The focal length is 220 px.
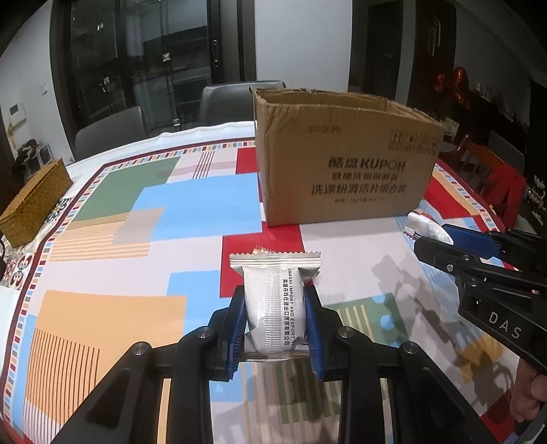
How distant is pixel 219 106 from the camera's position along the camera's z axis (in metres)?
0.813

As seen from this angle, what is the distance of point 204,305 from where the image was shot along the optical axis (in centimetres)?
19.8

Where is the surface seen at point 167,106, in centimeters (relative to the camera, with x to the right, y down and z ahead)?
(-75.8, -84.4, 128.0)

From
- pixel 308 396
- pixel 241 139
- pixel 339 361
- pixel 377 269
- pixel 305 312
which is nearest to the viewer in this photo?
pixel 339 361

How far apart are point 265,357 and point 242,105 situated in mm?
927

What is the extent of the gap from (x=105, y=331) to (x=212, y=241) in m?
0.174

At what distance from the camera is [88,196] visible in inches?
14.58

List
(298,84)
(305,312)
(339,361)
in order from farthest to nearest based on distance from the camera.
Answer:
1. (298,84)
2. (305,312)
3. (339,361)

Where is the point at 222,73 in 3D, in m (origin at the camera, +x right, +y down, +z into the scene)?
(-0.326, -0.967, 1.152)

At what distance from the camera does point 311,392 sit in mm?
136

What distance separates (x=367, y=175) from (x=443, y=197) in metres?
0.254

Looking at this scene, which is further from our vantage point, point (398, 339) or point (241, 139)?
point (241, 139)

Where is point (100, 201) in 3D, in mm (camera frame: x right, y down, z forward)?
(-358, -50, 350)

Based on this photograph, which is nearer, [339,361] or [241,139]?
[339,361]

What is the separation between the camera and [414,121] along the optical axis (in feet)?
0.613

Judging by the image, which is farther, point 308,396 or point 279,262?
point 308,396

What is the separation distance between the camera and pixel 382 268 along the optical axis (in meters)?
0.228

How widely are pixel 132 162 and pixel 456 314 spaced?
0.703 meters

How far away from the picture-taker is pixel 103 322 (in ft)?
0.562

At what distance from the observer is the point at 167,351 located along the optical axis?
63mm

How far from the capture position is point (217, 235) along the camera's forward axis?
27.0 cm

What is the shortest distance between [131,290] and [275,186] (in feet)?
0.669

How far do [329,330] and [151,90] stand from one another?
11.945 ft
